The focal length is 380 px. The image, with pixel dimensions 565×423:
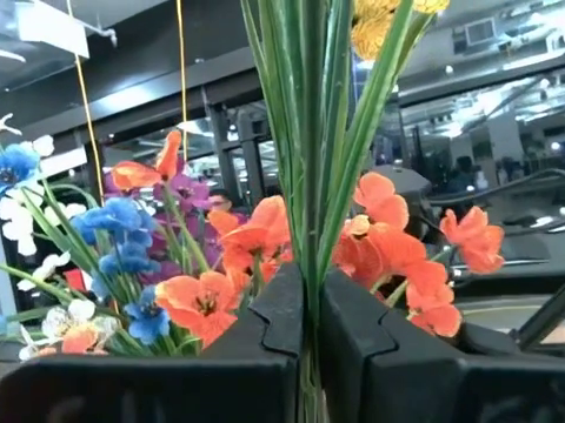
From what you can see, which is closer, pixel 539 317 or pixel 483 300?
pixel 539 317

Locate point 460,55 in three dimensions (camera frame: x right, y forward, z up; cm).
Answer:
(120.6, 265.5, 105.9)

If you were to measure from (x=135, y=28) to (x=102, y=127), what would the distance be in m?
0.725

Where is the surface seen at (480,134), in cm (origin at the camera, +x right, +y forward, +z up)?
(132.4, 262.5, 51.6)

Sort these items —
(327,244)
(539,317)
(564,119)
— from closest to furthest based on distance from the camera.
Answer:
(327,244) < (539,317) < (564,119)

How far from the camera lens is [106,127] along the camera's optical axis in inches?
101.08

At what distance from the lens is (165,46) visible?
255.4 centimetres

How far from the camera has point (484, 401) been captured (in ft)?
0.119

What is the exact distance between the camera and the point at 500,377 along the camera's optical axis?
3.5 centimetres

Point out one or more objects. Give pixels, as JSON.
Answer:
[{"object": "yellow bloom", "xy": [386, 18]}]

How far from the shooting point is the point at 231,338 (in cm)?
6.4

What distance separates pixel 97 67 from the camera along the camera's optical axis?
2618 millimetres

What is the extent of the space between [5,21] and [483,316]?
8.977ft

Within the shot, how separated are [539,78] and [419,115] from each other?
2.497 ft

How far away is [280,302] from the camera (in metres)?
0.079

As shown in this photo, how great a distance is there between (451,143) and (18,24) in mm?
2813

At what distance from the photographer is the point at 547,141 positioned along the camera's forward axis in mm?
2552

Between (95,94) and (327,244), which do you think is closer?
(327,244)
